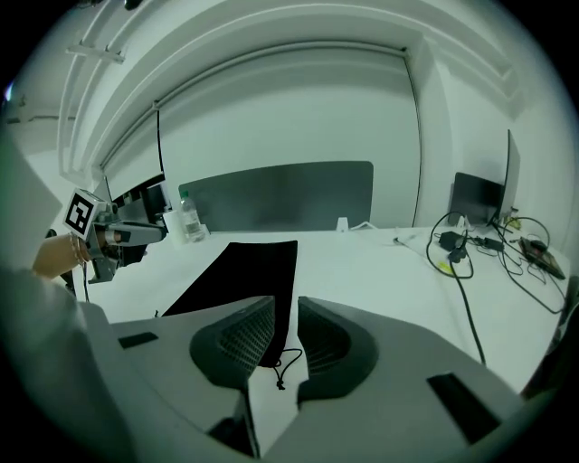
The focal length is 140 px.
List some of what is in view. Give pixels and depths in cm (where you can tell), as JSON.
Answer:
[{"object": "bag", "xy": [238, 270], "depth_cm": 32.8}, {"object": "thin looped drawstring", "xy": [282, 365]}]

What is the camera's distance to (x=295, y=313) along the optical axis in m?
0.215

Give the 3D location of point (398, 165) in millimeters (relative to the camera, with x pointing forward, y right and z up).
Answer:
(567, 581, 345)

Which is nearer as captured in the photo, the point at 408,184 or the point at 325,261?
the point at 325,261

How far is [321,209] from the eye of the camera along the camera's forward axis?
472 mm

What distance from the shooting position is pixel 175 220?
0.485 m

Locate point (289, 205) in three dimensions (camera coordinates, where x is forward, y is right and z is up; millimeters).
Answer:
(484, 5, 88)

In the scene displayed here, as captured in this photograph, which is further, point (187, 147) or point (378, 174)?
point (187, 147)

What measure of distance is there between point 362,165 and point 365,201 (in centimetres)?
12.0

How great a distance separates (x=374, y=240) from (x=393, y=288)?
0.207 metres

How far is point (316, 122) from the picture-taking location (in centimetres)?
56.8

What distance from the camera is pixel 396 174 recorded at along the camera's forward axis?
0.588 meters

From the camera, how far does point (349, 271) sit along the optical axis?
293 mm

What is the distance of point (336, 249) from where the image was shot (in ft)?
1.274

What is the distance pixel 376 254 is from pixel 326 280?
176 mm

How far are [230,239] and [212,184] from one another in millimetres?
233

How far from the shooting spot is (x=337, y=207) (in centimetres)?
46.0

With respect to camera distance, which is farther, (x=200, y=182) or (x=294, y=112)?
(x=294, y=112)
